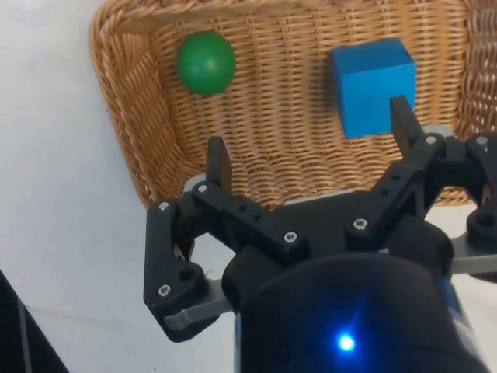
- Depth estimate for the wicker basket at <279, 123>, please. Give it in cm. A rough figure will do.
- Approximately 40 centimeters
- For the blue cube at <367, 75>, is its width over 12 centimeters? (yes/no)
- No
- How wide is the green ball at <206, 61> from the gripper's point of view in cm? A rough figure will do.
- Approximately 4 centimeters
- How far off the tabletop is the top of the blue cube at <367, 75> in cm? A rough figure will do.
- Approximately 6 centimeters
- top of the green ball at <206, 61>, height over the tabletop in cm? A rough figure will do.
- Approximately 5 centimeters
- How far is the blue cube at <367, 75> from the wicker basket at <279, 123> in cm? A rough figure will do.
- Approximately 10 centimeters
